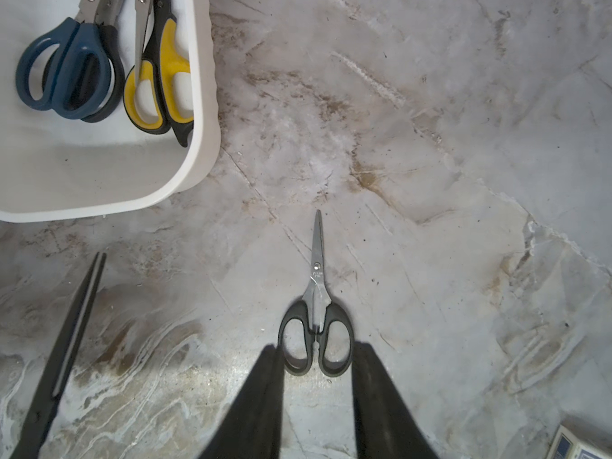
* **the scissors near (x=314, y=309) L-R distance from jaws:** left by 0.005 m
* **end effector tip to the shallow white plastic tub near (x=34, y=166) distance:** 0.265 m
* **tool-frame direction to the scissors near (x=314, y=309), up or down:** down
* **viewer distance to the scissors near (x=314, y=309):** 0.241 m
